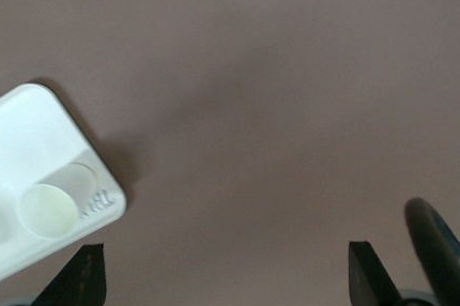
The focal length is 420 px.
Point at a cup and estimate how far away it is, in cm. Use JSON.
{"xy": [52, 203], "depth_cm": 49.7}
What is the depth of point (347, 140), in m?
0.536
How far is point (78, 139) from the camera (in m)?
0.555
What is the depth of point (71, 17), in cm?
51.4
